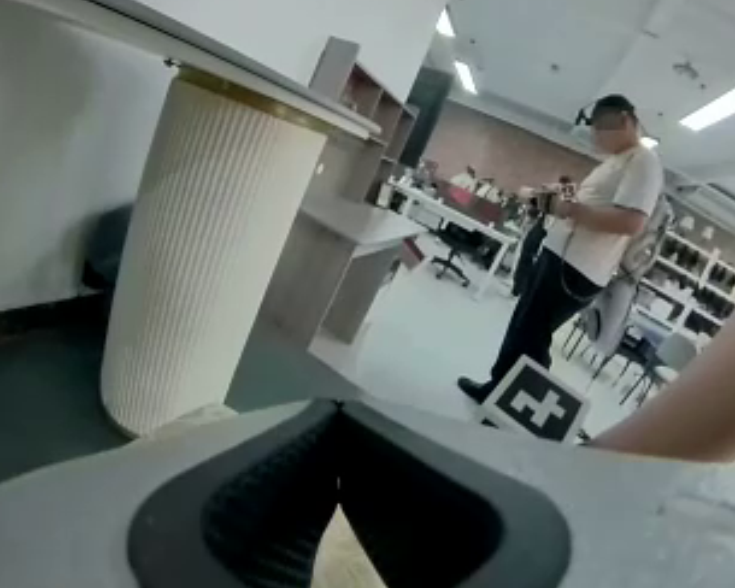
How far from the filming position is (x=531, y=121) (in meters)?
4.63

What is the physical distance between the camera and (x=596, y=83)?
3.42 metres

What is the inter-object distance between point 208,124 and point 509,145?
532.5 centimetres

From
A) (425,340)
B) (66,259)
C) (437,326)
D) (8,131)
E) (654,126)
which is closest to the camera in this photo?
(8,131)

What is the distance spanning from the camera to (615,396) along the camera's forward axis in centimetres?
296.7

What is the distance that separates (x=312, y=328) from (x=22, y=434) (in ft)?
3.18

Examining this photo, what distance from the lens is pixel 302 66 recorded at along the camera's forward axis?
1.08 metres

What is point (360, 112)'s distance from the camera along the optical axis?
1.41 metres

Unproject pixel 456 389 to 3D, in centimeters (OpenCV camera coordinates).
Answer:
(52.3, 56.6, 214.4)

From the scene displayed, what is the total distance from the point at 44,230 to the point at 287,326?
926mm

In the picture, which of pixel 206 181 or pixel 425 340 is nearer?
pixel 206 181

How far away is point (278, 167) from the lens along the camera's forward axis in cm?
52.6

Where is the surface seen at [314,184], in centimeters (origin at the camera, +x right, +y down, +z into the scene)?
(-24.4, -50.7, 161.1)

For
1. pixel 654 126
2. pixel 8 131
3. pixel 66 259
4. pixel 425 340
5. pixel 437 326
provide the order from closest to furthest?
pixel 8 131
pixel 66 259
pixel 425 340
pixel 437 326
pixel 654 126

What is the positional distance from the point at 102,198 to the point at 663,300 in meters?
5.42

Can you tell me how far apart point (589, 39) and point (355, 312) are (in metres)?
3.40

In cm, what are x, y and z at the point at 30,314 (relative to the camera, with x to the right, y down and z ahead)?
(-83.5, 8.9, 70.4)

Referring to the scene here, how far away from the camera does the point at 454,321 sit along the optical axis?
3.02 m

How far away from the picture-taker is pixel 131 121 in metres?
0.69

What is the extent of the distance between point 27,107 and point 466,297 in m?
3.71

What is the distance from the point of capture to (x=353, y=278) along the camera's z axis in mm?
1920

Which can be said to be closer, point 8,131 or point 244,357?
point 8,131

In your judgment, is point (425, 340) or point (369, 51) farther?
point (425, 340)
